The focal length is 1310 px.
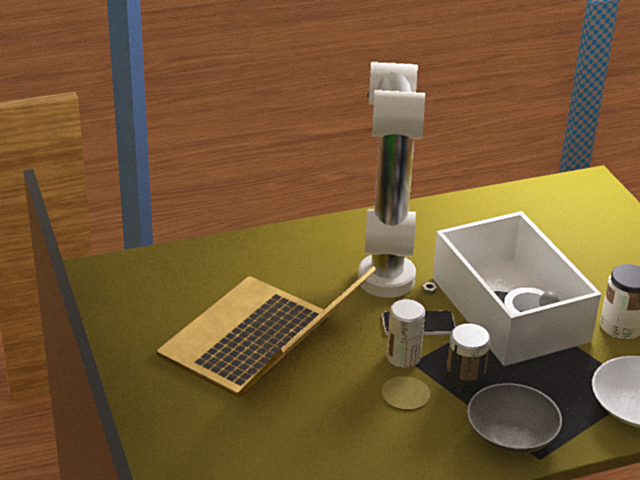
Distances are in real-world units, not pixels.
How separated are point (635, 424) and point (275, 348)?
687 mm

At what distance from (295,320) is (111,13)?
1.33 metres

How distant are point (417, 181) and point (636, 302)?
226.6 centimetres

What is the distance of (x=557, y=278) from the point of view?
264.6cm

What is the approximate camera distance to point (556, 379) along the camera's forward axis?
98.21 inches

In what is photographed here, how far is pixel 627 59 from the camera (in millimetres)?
5591

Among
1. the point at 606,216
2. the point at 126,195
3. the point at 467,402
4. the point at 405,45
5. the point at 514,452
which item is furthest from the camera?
the point at 405,45

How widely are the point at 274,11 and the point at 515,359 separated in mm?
3615

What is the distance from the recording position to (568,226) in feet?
9.56

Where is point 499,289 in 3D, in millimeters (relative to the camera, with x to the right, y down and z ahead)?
(373, 103, 2713)

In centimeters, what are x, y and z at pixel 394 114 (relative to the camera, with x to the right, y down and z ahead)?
(14.4, -24.2, 252.0)

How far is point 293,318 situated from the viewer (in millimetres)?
2601

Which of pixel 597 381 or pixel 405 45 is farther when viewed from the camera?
pixel 405 45

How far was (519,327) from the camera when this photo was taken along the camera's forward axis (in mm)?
2476

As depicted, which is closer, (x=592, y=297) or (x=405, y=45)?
(x=592, y=297)

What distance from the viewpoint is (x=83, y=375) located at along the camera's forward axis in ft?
7.13

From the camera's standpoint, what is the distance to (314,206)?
15.129ft

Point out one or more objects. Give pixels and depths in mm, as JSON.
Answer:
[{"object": "can", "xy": [467, 357], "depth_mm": 2406}]
